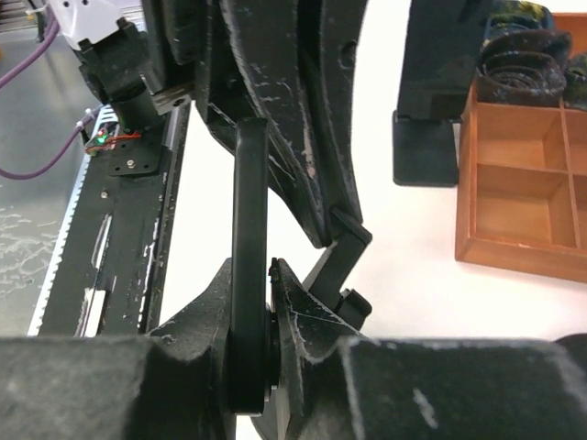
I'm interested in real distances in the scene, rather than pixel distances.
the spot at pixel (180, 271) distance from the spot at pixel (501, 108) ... 39.3 cm.
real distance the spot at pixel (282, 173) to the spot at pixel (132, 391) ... 14.1 cm.
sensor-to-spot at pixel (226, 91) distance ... 15.7 cm.
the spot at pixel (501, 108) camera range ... 44.7 cm.
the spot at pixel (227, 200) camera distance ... 47.3 cm.
